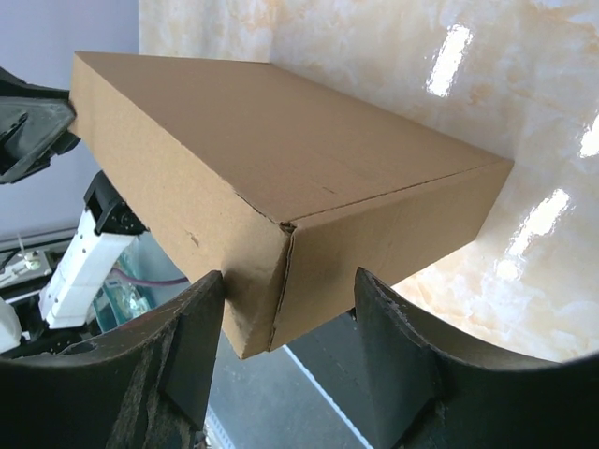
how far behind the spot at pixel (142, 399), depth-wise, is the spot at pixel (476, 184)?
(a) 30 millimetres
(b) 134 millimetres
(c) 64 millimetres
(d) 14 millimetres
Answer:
(b) 134 millimetres
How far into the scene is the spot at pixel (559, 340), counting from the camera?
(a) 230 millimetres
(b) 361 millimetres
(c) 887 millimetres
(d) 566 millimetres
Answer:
(a) 230 millimetres
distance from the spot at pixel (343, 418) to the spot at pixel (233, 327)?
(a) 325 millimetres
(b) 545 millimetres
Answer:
(a) 325 millimetres
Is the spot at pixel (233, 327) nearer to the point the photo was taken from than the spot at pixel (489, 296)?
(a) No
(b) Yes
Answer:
(b) Yes
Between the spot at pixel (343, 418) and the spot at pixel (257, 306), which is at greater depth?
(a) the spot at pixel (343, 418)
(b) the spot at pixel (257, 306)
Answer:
(a) the spot at pixel (343, 418)
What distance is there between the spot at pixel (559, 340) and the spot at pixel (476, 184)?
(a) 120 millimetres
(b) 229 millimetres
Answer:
(a) 120 millimetres
